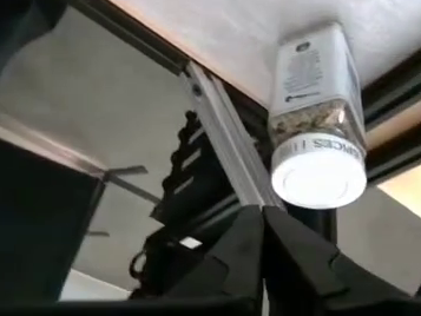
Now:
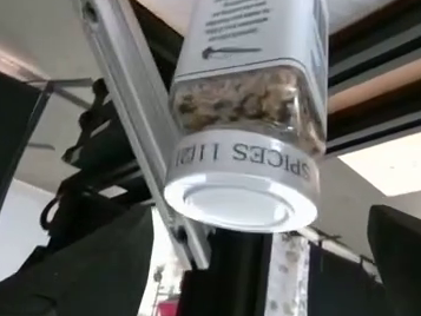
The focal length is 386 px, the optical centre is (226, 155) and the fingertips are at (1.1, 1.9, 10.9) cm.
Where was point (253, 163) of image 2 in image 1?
[326, 148]
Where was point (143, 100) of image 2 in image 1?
[236, 143]
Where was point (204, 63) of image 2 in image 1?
[287, 104]
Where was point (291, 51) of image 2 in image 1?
[339, 91]
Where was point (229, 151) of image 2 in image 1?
[311, 143]
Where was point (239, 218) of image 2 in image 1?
[316, 196]
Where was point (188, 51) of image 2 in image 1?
[275, 100]
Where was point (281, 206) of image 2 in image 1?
[343, 179]
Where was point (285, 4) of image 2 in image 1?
[331, 67]
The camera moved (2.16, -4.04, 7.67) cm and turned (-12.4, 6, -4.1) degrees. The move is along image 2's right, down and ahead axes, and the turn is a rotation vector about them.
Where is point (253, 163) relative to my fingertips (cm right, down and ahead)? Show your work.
In image 1: (326, 148)
Lens distortion: small
Without the rotation = (326, 148) rotated by (12.4, -6, 4.1) degrees = (289, 70)
Parallax in y = 70 - 163 = -93 px
Pixels from centre = 70 - 155 = -85 px
Depth = (focal length * move down - pixels from centre * move ahead) / parallax = (386 * (-4.04) - (-85) * 7.67) / (-93) = (-1559.44 - (-651.95)) / (-93) = -907.49 / (-93) = 9.8 cm
Right of the camera = (x - centre x) * depth / focal length = (253 - 226) * 9.8 / 386 = 0.7 cm
Down from the camera = (y - centre y) * depth / focal length = (163 - 155) * 9.8 / 386 = 0.2 cm
Offset = (right, down, depth) - fingertips = (0.7, 0.2, 9.8) - (1.1, 1.9, 10.9) = (-0.4, -1.7, -1.1) cm
Would closing now pinch that exact spot? no
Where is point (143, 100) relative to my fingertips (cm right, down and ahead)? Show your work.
In image 1: (236, 143)
Lens distortion: small
Without the rotation = (236, 143) rotated by (12.4, -6, 4.1) degrees = (199, 57)
Parallax in x = 199 - 143 = 56 px
Pixels from centre = 199 - 226 = -27 px
Depth = (focal length * move right - pixels from centre * move ahead) / parallax = (386 * 2.16 - (-27) * 7.67) / 56 = (833.76 - (-207.09)) / 56 = 1040.85 / 56 = 18.6 cm
Right of the camera = (x - centre x) * depth / focal length = (143 - 226) * 18.6 / 386 = -4.0 cm
Down from the camera = (y - centre y) * depth / focal length = (100 - 155) * 18.6 / 386 = -2.7 cm
Offset = (right, down, depth) - fingertips = (-4.0, -2.7, 18.6) - (1.1, 1.9, 10.9) = (-5.1, -4.6, 7.7) cm
Would closing now pinch that exact spot? no
